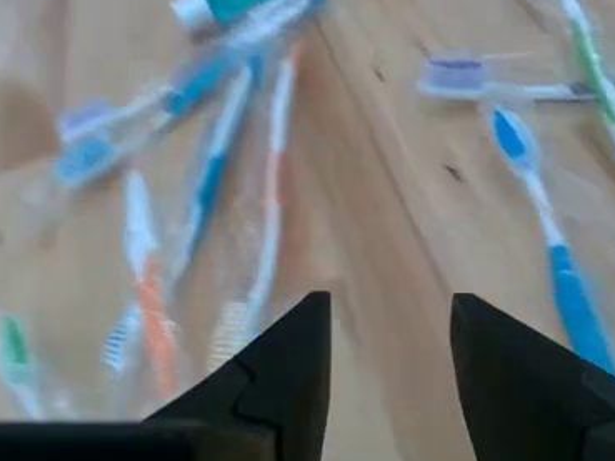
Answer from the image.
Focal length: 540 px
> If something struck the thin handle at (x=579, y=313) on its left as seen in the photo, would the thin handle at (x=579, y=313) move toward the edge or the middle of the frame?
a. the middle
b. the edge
b
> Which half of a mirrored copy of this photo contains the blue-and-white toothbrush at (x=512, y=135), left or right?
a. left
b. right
a
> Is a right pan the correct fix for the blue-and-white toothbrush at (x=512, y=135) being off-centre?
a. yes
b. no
a
